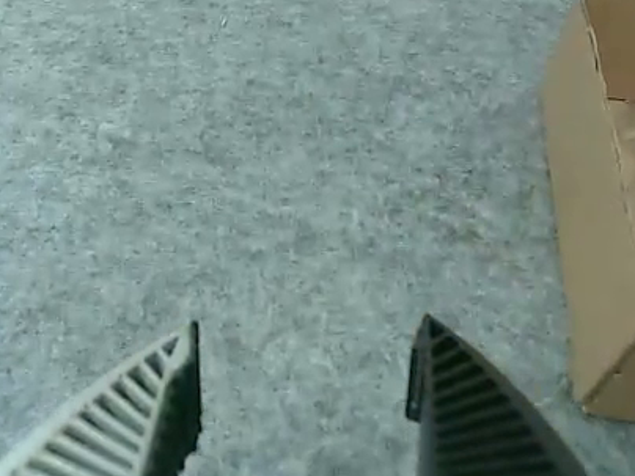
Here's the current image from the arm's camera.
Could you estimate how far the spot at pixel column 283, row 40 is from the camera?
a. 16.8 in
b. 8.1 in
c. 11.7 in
c
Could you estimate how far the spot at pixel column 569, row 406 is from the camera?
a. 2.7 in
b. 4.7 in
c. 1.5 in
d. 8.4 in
d
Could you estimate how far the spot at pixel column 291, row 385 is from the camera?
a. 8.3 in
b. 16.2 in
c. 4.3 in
a
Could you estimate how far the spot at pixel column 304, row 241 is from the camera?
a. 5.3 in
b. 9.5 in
b
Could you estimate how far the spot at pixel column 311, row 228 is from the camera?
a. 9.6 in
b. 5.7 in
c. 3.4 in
a
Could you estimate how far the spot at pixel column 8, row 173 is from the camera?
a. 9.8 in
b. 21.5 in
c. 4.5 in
a
